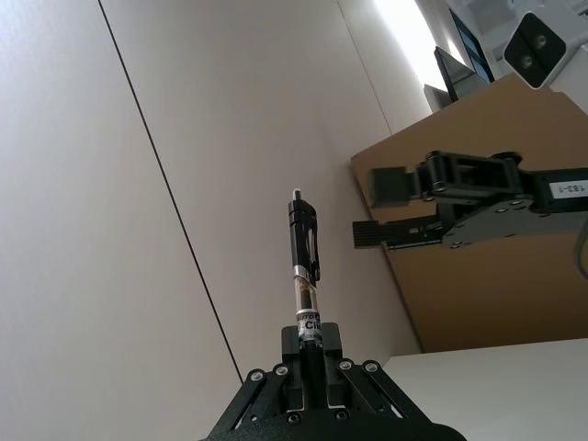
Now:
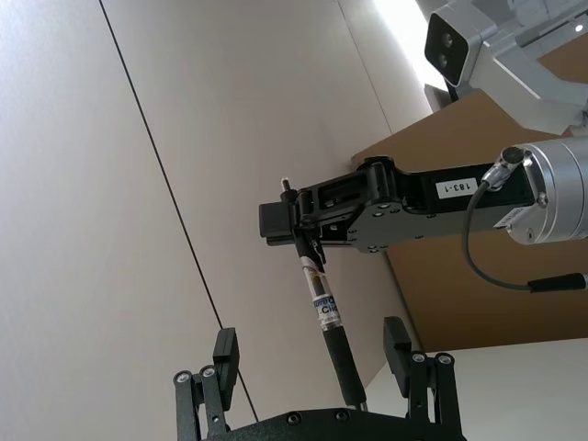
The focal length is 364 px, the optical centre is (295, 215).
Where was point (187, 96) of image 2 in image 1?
[187, 97]
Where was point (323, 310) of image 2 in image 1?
moved
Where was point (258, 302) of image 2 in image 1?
[258, 304]
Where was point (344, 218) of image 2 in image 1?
moved
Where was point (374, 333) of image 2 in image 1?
[374, 335]
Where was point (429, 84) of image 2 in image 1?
[429, 84]
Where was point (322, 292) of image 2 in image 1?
moved
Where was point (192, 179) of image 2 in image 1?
[192, 181]
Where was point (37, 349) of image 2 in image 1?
[36, 353]
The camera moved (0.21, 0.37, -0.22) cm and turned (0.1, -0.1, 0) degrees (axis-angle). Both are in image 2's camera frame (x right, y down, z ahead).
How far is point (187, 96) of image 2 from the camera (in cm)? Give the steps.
Match in image 1: (187, 97)
Lens distortion: small
Without the rotation = (187, 97) rotated by (-0.1, 0.1, 0) degrees = (188, 98)
Shift in y = 98 - 96 = 2 px, too small to triangulate
Depth ≈ 66.1 cm
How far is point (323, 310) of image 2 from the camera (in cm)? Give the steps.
Match in image 1: it moved, so can't triangulate
Depth ≈ 19.5 cm
